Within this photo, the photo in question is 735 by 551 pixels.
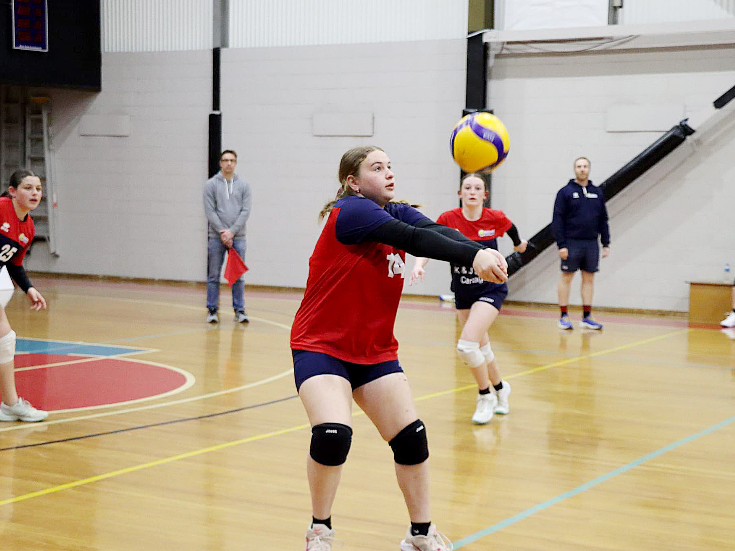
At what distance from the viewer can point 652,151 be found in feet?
41.4

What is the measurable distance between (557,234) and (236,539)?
8.41 meters

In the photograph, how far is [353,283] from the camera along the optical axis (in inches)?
139

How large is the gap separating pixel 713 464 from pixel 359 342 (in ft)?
9.02

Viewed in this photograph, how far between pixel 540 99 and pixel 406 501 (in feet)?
35.4

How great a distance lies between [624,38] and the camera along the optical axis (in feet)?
42.3

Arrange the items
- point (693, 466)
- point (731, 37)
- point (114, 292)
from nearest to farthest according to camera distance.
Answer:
1. point (693, 466)
2. point (731, 37)
3. point (114, 292)

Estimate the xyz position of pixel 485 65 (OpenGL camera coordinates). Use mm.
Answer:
(1688, 3000, -13789)

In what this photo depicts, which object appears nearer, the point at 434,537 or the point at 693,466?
the point at 434,537

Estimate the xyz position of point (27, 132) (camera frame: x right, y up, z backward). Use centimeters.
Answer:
(-607, 255, -1731)

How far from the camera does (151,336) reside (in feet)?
32.6

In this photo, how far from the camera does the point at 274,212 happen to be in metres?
15.6

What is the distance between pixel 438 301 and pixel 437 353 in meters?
5.02

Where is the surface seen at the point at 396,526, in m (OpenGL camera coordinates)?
(0.13, -1.09, -4.19)

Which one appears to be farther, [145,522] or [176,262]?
[176,262]

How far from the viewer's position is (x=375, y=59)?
1465 cm

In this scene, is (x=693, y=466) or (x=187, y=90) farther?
(x=187, y=90)

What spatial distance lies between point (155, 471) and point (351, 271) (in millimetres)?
2057

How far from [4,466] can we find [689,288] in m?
9.71

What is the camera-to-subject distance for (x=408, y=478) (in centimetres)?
358

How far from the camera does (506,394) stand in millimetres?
6659

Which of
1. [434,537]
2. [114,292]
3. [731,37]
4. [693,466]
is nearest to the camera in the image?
[434,537]

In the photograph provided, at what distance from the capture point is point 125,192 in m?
16.7
